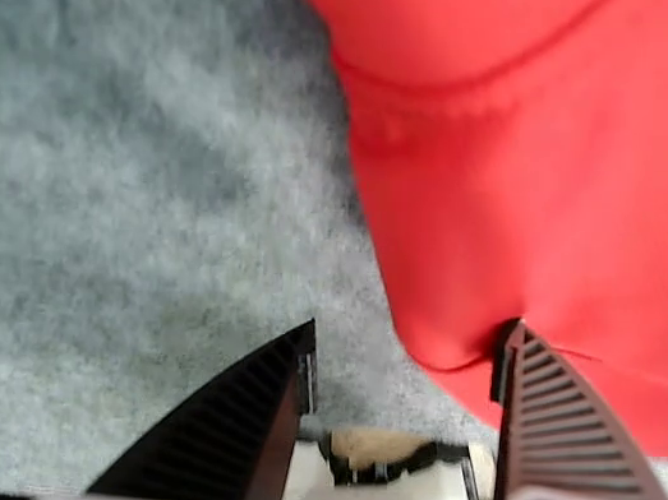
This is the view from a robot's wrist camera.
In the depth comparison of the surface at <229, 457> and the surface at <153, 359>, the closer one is the surface at <229, 457>.
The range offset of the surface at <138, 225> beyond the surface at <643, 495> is 2.3 inches.
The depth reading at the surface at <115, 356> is 6.6 inches.
